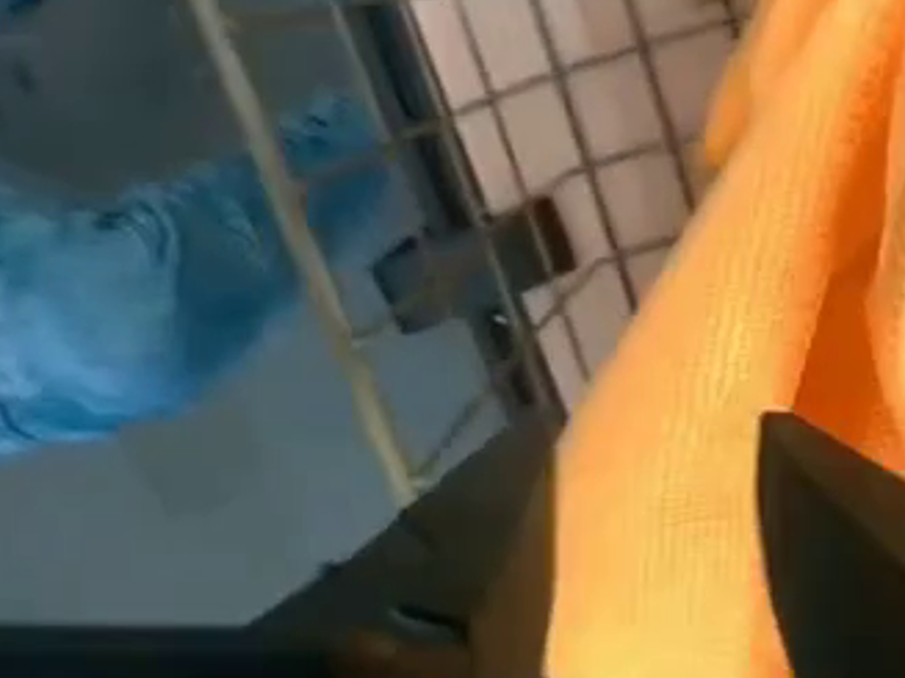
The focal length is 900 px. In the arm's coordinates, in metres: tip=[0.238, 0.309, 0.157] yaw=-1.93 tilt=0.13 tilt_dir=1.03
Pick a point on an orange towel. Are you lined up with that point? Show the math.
Orange towel: at (654, 474)
Spot straight below the gripper: (673, 317)
Offset right in the picture ≈ -0.002 m
Offset up in the picture ≈ -0.023 m
Picture right, in the arm's axes = (cos(yaw), sin(yaw)) = (cos(-1.93), sin(-1.93)) = (-0.352, -0.936)
Picture up, in the arm's axes = (-sin(yaw), cos(yaw)) = (0.936, -0.352)
Move = offset right × picture right + offset up × picture up = -0.002 × (-0.352, -0.936) + (-0.023) × (0.936, -0.352) = (-0.021, 0.010) m
New position = tip + move = (0.238, 0.309) + (-0.021, 0.010) = (0.217, 0.319) m
Distance to move = √((-0.021)² + 0.010²) = 0.023 m
Lined up (within 0.02 m)? 0.023 ≥ 0.02, so no
